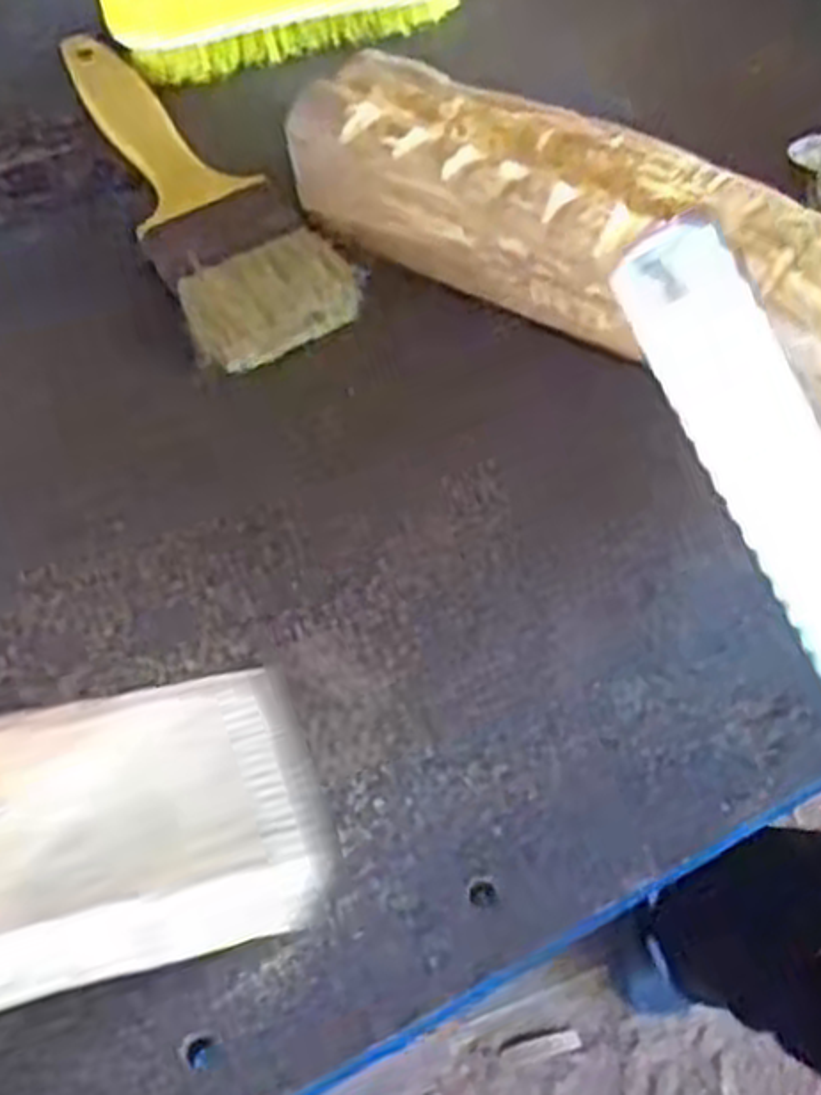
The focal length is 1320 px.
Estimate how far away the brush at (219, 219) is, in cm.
44.0
